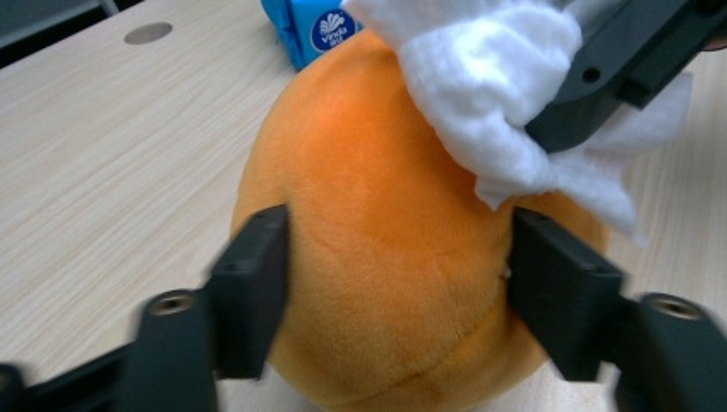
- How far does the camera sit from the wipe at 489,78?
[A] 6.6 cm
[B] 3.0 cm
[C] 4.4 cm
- A
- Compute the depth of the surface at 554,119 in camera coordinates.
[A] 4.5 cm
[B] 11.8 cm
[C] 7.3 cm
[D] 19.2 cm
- C
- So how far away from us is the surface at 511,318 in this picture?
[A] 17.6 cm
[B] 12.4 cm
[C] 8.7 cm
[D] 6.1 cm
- C
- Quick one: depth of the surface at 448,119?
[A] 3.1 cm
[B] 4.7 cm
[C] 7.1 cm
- C
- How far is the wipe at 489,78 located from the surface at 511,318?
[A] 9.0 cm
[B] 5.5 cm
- B
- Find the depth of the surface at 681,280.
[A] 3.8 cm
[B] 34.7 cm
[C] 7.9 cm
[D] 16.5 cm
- D
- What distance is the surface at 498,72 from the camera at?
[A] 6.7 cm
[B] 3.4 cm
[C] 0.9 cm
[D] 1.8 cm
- A
